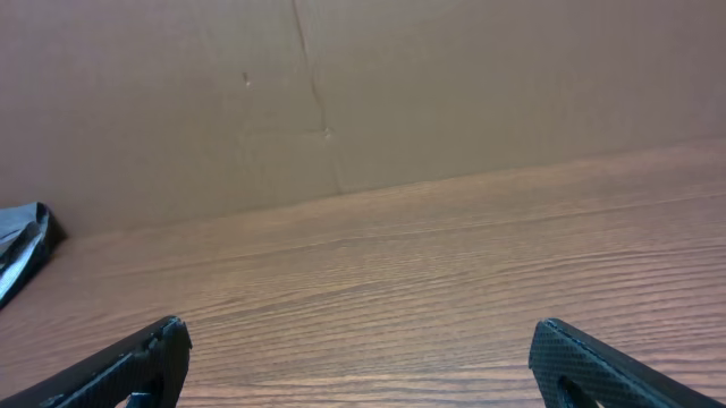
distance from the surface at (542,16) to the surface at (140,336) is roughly 0.59 m
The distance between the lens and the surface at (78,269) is 0.60 m.
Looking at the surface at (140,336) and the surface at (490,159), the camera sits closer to the surface at (140,336).
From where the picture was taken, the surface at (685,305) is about 0.30 m away.
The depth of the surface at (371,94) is 0.56 m.
